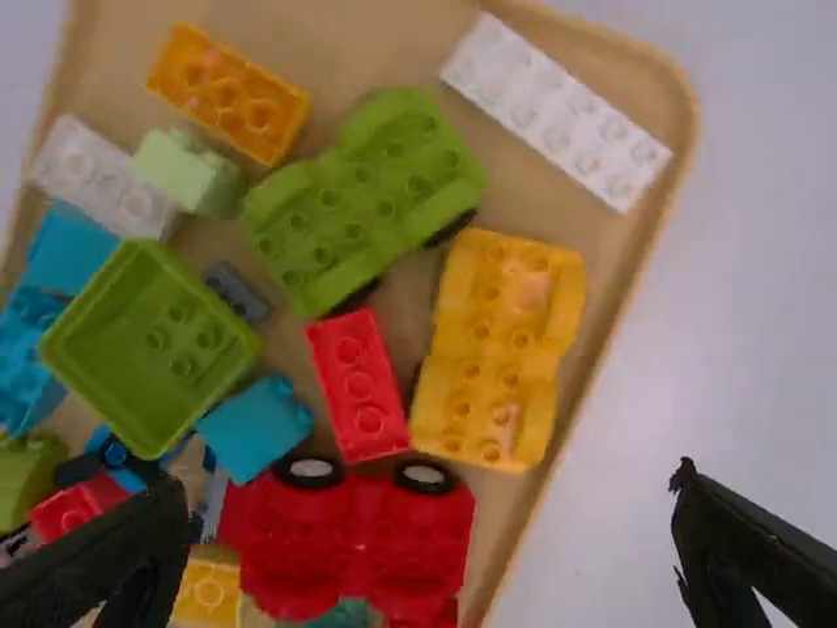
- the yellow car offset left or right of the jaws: right: 26 millimetres
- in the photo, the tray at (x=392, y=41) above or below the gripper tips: above
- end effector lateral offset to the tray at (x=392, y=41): left: 16 millimetres
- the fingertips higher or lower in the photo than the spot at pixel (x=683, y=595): higher
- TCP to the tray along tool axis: 180 millimetres
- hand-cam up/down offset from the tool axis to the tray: up: 84 millimetres
